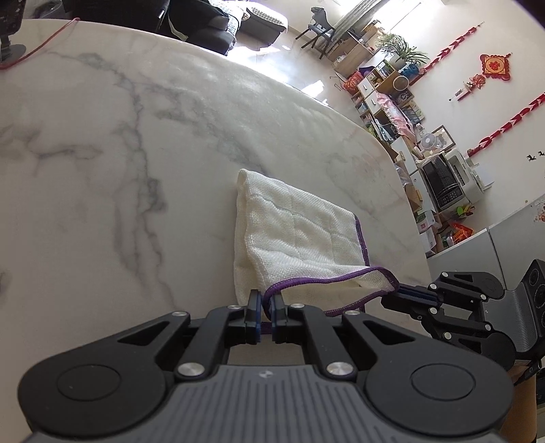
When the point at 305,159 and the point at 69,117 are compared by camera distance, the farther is the point at 305,159.
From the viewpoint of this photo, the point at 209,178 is 9 inches away.
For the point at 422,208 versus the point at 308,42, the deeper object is the point at 308,42.
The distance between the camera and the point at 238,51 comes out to 80 inches.
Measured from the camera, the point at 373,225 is 14 inches away.
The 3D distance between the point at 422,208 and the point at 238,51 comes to 89 inches.
